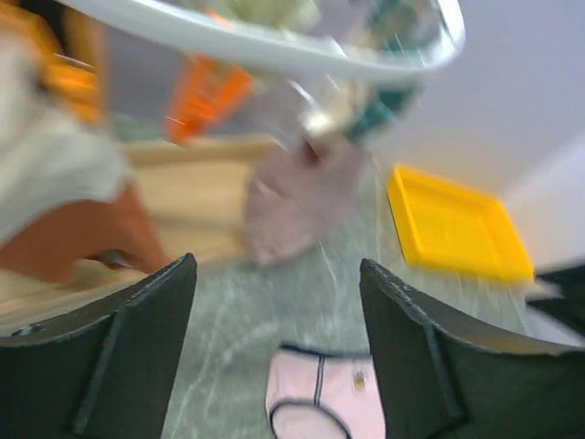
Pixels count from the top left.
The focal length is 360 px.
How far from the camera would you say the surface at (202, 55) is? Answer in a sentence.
Measured from the camera, the surface at (202, 55) is 174 mm away.

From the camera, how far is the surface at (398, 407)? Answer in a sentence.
As far as I can tell, the surface at (398, 407) is 94 mm from the camera.

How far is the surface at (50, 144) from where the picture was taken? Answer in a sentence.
The distance from the camera to the surface at (50, 144) is 198 mm.

